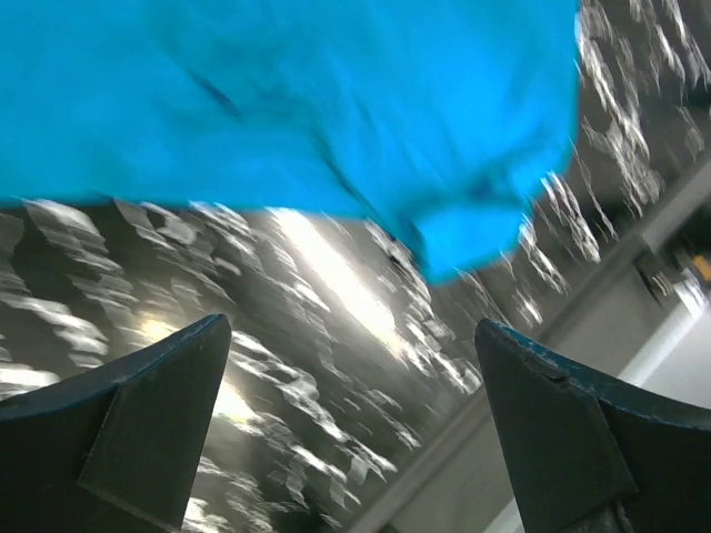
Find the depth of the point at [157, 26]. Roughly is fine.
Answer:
The point at [157, 26] sits about 0.33 m away.
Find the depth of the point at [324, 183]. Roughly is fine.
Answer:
The point at [324, 183] sits about 0.38 m away.
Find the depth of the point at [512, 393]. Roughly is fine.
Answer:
The point at [512, 393] sits about 0.12 m away.
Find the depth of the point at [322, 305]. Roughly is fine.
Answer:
The point at [322, 305] sits about 0.40 m away.
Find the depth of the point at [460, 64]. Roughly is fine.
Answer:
The point at [460, 64] sits about 0.42 m away.
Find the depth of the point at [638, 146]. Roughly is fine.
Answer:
The point at [638, 146] sits about 0.51 m away.
